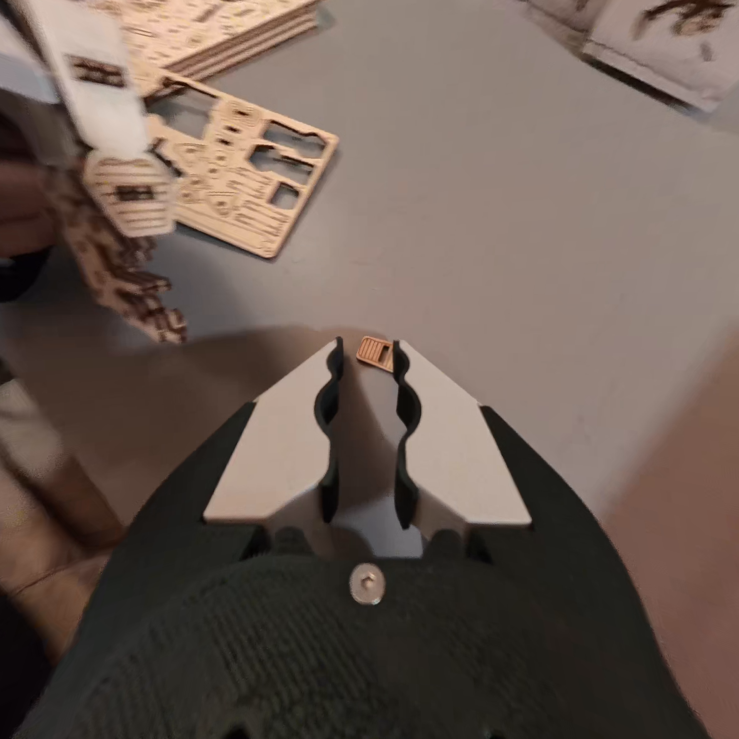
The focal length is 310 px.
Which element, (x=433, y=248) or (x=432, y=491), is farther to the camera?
(x=433, y=248)

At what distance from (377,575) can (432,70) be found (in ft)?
0.94

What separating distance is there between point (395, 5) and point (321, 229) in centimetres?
19.6

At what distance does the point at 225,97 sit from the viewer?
0.633ft

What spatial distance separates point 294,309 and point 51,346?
13.1 cm

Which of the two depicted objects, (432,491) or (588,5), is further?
(588,5)

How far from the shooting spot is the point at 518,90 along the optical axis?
203 mm

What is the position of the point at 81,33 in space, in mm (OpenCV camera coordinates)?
(-56, -65, 60)

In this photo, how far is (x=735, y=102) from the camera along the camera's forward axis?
0.19 m

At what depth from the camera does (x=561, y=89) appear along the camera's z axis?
0.20 m

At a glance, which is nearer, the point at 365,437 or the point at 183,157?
the point at 365,437

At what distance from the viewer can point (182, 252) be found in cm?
17.8

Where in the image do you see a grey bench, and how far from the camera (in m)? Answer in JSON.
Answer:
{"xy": [520, 200], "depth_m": 0.181}

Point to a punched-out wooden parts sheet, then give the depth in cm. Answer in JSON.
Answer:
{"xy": [256, 184], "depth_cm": 18.2}

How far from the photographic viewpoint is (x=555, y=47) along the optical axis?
21.1 cm

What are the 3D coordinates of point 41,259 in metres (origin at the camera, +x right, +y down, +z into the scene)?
(-0.168, -0.056, 0.159)

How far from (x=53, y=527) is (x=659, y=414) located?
0.38 meters

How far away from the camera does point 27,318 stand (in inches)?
6.70

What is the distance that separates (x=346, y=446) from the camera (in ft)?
0.49
